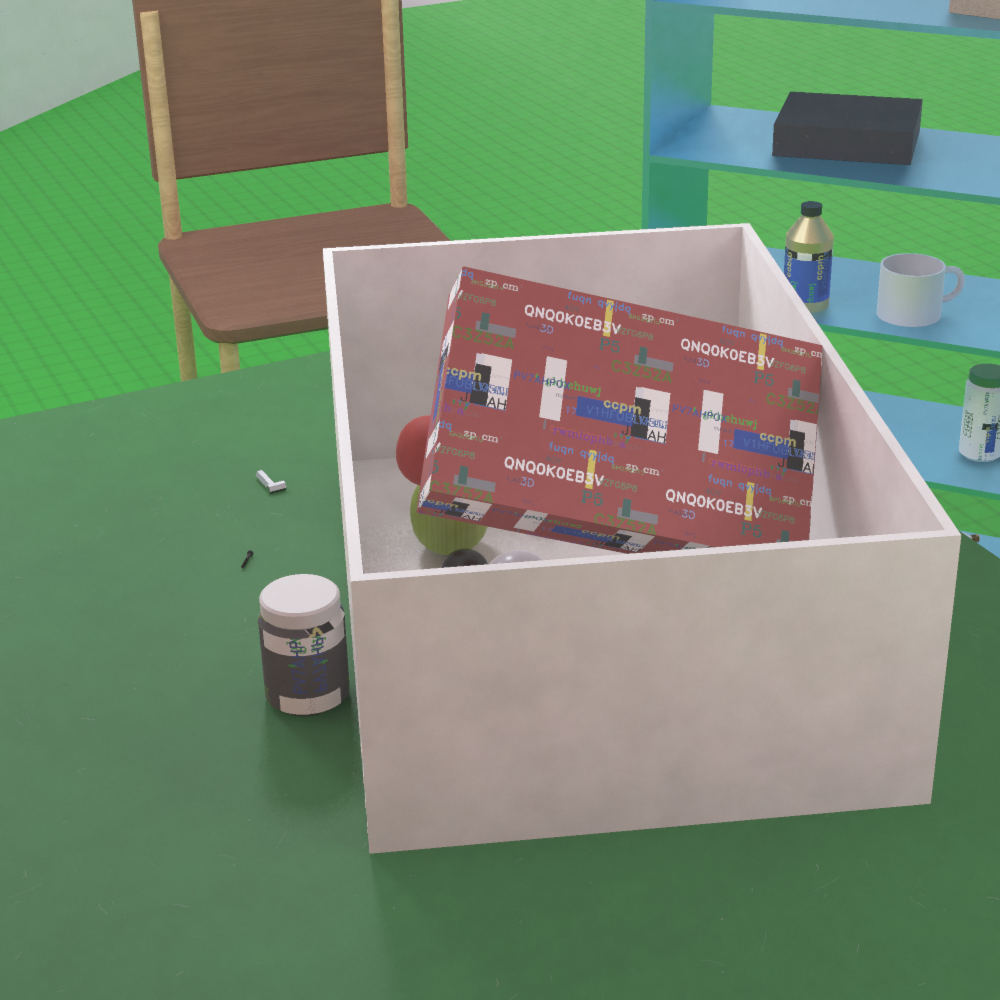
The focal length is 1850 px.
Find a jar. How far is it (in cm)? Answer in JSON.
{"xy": [303, 645], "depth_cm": 138.7}
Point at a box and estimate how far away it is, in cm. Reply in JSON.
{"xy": [617, 422], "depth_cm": 141.7}
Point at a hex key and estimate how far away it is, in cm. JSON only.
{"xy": [270, 483], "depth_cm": 174.7}
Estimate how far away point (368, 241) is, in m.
2.928
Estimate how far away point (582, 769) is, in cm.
126.5
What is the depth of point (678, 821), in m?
1.296
